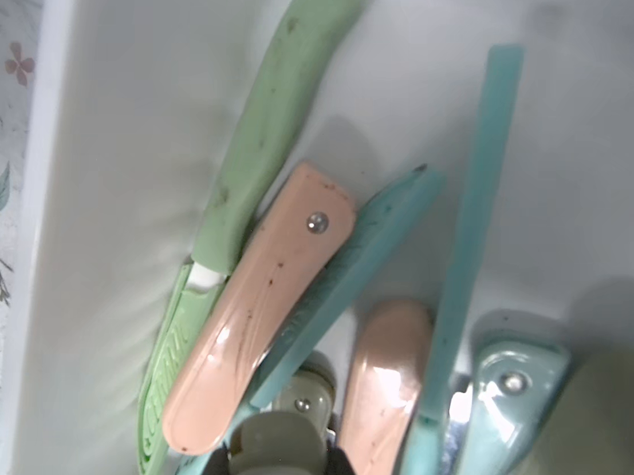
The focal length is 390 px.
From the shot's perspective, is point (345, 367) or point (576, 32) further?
point (345, 367)

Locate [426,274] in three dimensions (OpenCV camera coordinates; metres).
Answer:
(0.032, 0.010, 0.117)

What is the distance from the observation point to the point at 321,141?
114mm

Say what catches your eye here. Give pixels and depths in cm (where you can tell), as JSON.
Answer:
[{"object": "grey-olive fruit knife", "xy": [280, 426], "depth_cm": 8.3}, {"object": "storage box", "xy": [29, 271]}]

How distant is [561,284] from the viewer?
0.109 metres

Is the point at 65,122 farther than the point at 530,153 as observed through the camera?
No

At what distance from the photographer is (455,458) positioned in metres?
0.124

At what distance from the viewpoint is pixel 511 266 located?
0.111 meters

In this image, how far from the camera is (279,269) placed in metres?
0.110

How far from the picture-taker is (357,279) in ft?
0.364

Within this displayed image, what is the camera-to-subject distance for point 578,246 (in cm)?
10.7

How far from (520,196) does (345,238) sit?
0.153ft

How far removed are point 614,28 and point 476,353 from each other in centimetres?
8.2

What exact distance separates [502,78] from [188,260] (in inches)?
3.98

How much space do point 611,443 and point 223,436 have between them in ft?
0.346

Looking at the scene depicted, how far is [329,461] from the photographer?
0.085 meters

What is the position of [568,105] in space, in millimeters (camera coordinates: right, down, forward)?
(60, -30, 100)

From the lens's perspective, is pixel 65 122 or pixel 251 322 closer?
pixel 65 122
